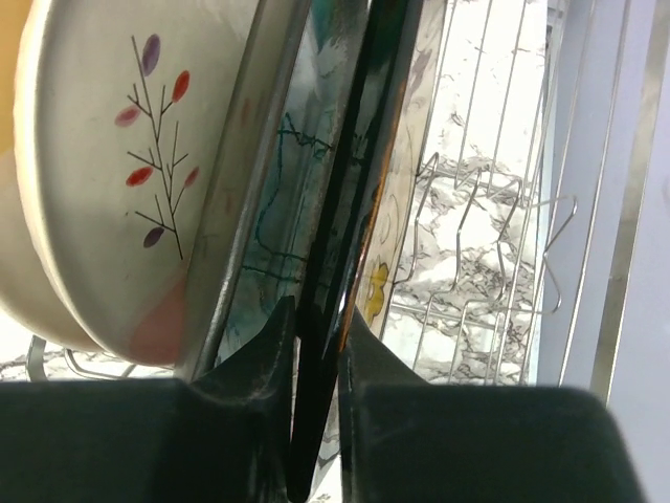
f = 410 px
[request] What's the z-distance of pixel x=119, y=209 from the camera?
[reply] 5.8in
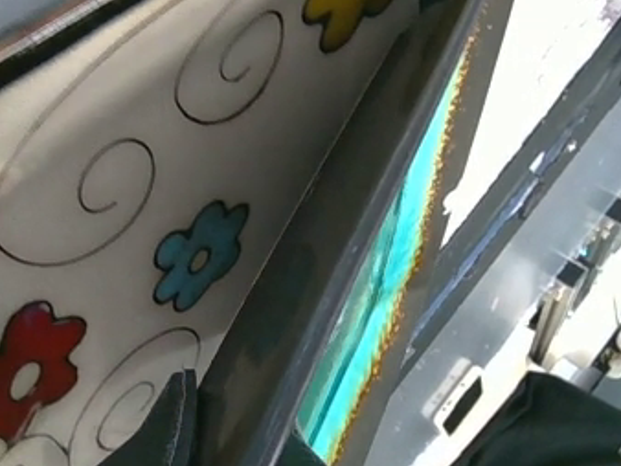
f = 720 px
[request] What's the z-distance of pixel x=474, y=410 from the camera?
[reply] 41.7in
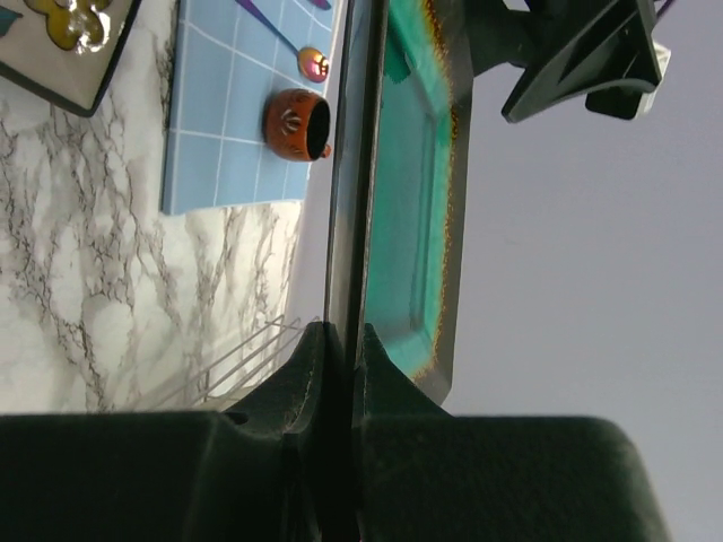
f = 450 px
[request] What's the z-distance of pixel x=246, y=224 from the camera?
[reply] 21.2in
